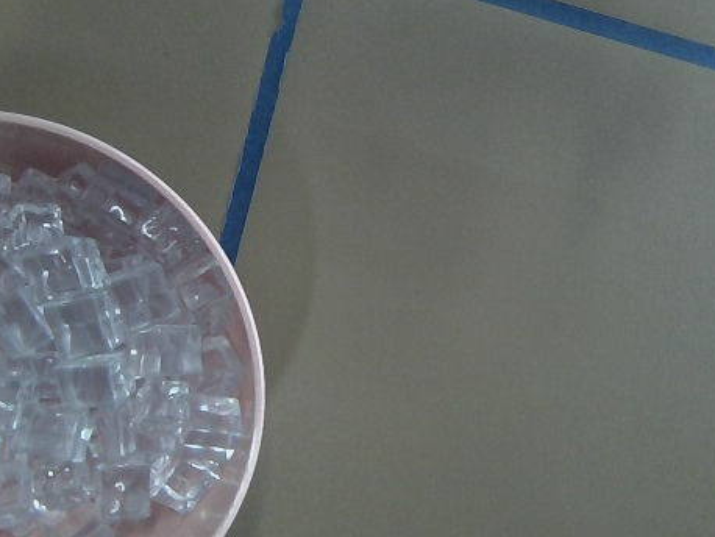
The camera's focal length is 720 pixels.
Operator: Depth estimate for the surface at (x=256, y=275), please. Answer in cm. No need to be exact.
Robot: Its depth is about 36 cm.
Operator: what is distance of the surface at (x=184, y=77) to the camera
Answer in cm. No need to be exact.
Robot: The depth is 35 cm.
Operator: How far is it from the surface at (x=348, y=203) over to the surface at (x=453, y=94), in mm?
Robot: approx 74 mm
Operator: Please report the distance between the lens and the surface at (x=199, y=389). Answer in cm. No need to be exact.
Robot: Its depth is about 31 cm.
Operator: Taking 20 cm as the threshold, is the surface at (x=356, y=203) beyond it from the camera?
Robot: yes
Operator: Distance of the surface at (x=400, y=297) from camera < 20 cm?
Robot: no
